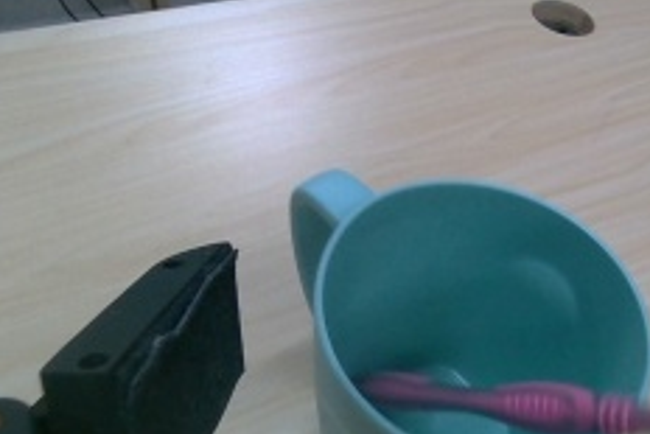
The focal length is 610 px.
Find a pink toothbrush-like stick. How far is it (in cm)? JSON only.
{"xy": [514, 404], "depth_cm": 16.2}
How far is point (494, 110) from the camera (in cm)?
37.1
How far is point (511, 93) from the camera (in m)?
0.38
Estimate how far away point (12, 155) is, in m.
0.29
